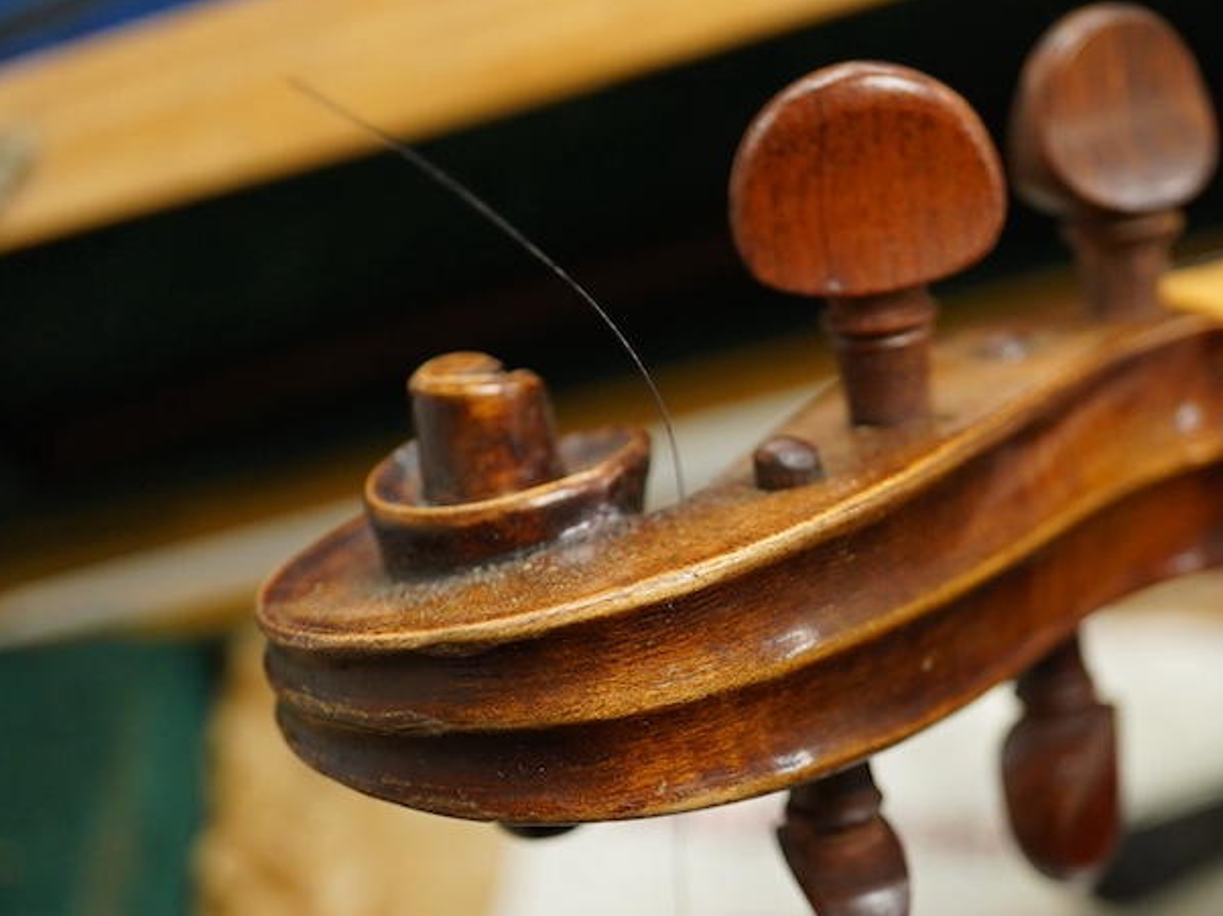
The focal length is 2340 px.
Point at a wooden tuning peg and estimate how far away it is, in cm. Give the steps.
Pixel: (868, 218)
Edge pixels: (852, 63), (888, 421)
Size in the image = √((888 - 852)² + (421 - 63)²) = 360 px
Actual size ≈ 3.0 cm
Depth = focal length × actual size / size in the image = 2340 × 3.0 / 360 = 19.5 cm
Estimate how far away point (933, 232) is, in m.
0.195
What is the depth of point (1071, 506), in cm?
21.6
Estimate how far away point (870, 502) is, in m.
0.192
